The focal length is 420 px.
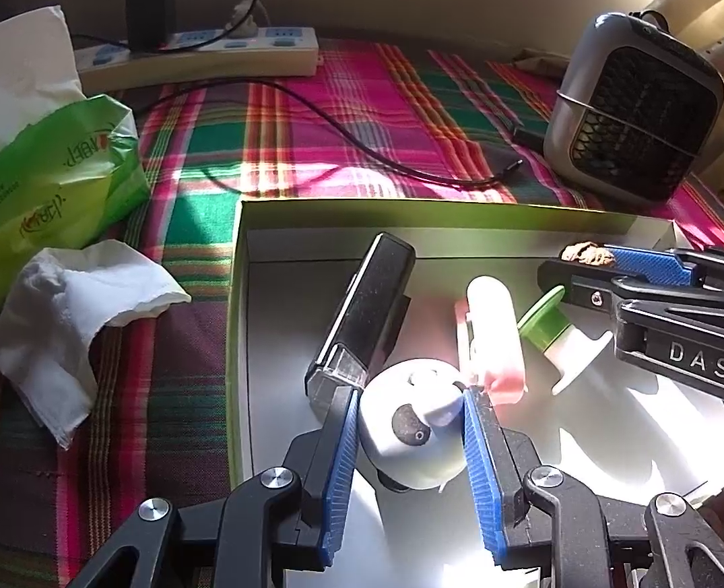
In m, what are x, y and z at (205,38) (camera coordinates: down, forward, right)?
(-0.223, 0.299, -0.145)

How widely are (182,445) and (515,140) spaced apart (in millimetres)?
301

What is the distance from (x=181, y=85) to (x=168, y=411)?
27.5cm

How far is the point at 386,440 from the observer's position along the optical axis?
113 mm

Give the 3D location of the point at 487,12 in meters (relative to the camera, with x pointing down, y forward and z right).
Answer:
(-0.373, 0.438, 0.154)

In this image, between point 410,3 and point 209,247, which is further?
point 410,3

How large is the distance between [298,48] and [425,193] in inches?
7.44

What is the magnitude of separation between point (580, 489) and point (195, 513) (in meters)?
0.078

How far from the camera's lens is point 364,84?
0.321 meters

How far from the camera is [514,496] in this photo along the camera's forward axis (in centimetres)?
7.1

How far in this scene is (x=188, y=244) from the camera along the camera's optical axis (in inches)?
7.12

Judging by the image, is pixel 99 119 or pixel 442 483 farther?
pixel 99 119

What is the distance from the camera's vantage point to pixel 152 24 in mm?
262

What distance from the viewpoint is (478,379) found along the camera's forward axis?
14.0 centimetres

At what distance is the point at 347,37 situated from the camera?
41.6 cm

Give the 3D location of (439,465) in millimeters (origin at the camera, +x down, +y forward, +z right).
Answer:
(50, 113, 22)

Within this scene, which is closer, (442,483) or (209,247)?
(442,483)

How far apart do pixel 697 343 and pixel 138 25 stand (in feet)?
1.341

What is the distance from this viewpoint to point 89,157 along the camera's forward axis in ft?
0.523

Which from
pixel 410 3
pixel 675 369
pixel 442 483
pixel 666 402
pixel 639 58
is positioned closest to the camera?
pixel 675 369

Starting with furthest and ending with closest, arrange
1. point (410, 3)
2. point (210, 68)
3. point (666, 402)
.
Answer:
point (410, 3) → point (210, 68) → point (666, 402)

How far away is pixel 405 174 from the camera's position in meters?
0.235

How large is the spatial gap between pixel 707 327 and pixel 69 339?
20.0cm
